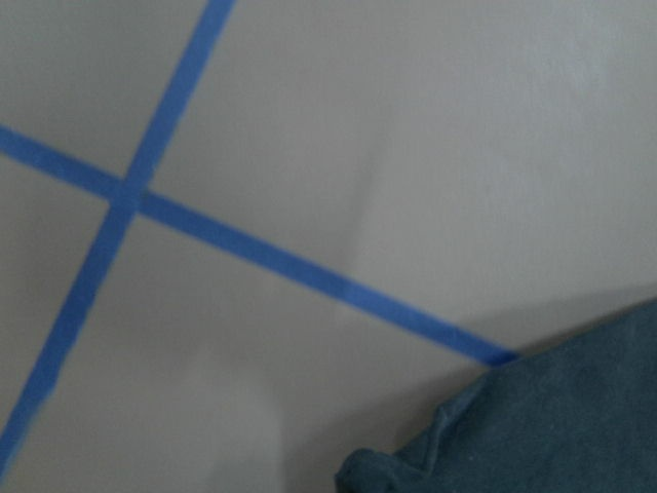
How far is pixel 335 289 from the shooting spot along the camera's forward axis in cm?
20.8

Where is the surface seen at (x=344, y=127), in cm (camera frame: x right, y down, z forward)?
(0.7, -5.6, 21.9)

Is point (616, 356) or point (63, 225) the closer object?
point (63, 225)

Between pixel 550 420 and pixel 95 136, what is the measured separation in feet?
0.746

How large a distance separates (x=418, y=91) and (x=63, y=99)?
15.7 centimetres

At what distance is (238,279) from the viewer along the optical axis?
0.201 m

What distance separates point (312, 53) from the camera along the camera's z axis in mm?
221

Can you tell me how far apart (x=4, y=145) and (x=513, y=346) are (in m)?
0.234

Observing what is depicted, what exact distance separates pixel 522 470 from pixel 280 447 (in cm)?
10.2

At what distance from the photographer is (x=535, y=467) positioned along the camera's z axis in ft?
0.666

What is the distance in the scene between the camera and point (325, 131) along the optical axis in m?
0.217

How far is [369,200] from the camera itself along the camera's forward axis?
0.216 m

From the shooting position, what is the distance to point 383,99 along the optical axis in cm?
22.4

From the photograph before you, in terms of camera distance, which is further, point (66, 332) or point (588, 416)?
point (588, 416)

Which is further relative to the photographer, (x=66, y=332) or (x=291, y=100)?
(x=291, y=100)

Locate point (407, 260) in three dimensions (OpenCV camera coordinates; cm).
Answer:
(3.5, 0.5, 21.5)

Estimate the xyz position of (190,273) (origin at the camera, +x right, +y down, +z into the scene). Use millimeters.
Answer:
(-58, 10, 198)

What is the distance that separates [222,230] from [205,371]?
58 mm

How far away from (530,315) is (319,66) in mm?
151

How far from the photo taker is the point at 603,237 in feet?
0.769

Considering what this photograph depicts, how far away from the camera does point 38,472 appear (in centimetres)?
17.9
